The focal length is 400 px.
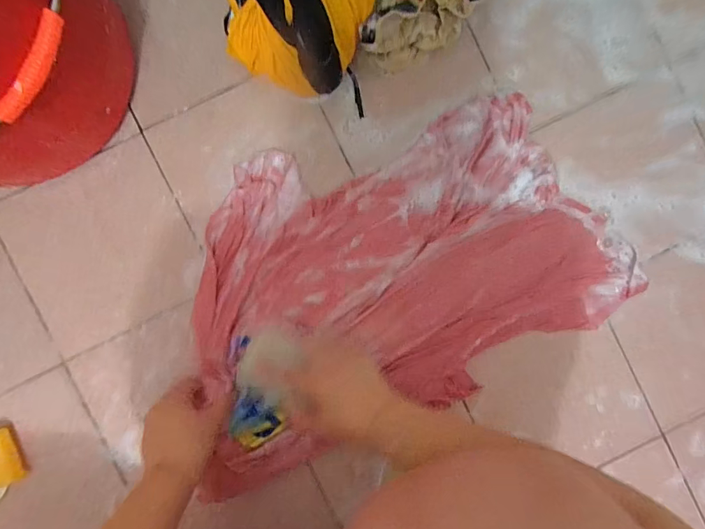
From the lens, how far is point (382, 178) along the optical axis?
1.571ft

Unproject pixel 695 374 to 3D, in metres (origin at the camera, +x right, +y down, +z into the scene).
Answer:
(0.419, 0.134, 0.489)

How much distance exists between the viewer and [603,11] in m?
0.466

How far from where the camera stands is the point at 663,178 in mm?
479

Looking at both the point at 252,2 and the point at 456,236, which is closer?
the point at 252,2

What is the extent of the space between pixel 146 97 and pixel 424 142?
0.330 metres

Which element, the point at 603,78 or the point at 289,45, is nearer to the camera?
the point at 289,45

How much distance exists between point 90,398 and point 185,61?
1.354 feet

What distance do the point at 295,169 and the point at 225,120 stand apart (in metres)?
0.101

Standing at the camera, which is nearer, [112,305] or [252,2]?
[252,2]

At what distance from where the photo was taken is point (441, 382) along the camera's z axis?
0.469 m

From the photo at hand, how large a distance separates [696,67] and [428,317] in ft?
1.434

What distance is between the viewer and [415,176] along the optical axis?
47.9 cm

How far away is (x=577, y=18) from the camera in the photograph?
47.0 cm

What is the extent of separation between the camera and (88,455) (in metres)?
0.470

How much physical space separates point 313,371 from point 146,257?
23.8cm

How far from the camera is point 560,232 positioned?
0.482 metres

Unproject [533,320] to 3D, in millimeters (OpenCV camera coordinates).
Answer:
(218, 67, 481)

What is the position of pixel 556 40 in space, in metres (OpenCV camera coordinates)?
(0.243, -0.266, 0.476)

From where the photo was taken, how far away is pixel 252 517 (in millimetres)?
485

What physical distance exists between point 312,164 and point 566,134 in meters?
0.306
